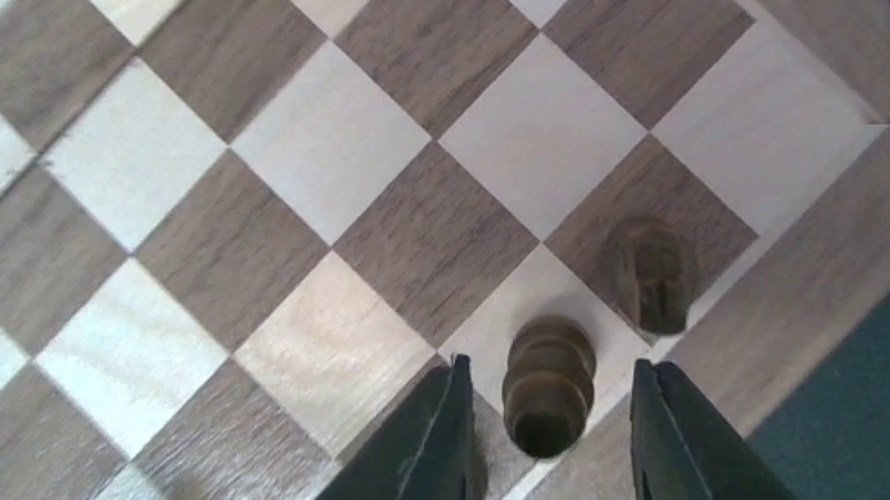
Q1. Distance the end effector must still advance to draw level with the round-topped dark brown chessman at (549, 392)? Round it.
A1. 1 cm

